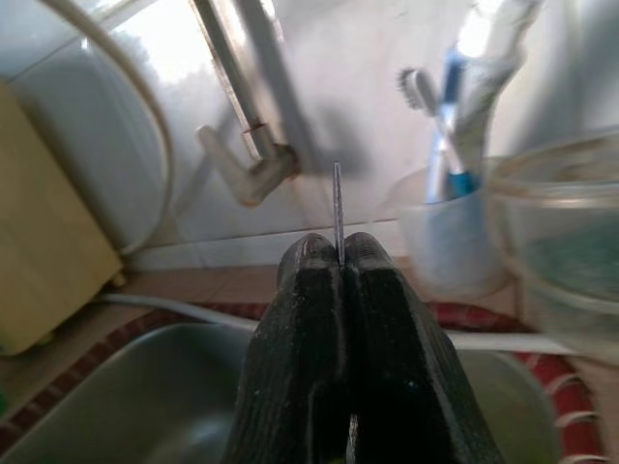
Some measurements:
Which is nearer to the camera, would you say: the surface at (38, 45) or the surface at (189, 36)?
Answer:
the surface at (189, 36)
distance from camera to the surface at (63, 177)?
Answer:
about 44.9 cm
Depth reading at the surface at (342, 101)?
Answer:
about 30.2 cm
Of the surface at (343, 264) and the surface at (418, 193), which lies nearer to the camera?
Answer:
the surface at (343, 264)
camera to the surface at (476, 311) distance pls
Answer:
about 25.4 cm
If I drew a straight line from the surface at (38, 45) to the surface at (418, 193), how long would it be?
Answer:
about 42.5 cm
